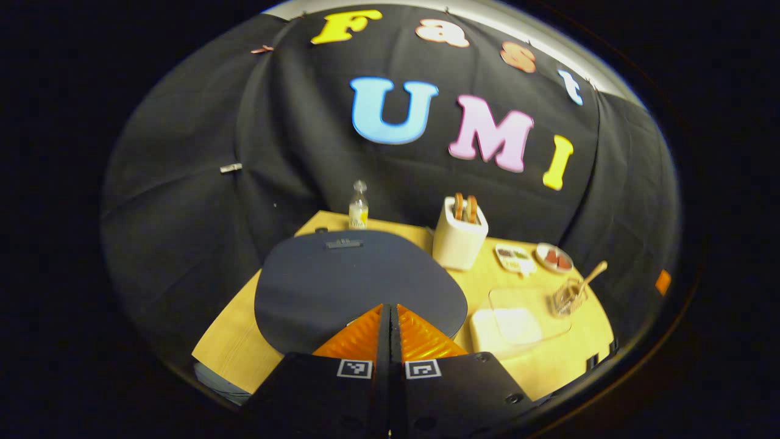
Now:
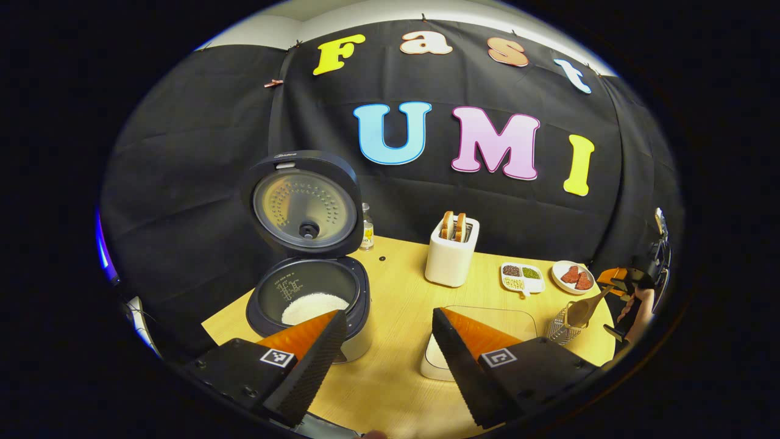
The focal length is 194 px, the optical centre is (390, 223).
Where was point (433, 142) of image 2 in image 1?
[432, 125]
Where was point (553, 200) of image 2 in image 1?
[533, 191]
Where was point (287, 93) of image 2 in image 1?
[273, 60]
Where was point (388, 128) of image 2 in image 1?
[388, 105]
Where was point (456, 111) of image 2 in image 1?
[461, 99]
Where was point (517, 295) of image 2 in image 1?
[516, 275]
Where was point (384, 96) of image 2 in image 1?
[390, 73]
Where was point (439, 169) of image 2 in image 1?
[434, 152]
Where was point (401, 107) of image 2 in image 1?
[406, 86]
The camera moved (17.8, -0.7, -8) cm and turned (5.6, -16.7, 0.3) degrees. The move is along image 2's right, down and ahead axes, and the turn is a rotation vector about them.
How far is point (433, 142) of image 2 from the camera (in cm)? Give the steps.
Same point in image 1: (432, 125)
Lens distortion: too large to triangulate
Depth ≈ 68.5 cm
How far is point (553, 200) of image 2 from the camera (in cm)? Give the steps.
Same point in image 1: (533, 191)
Lens distortion: too large to triangulate
Depth ≈ 58.4 cm
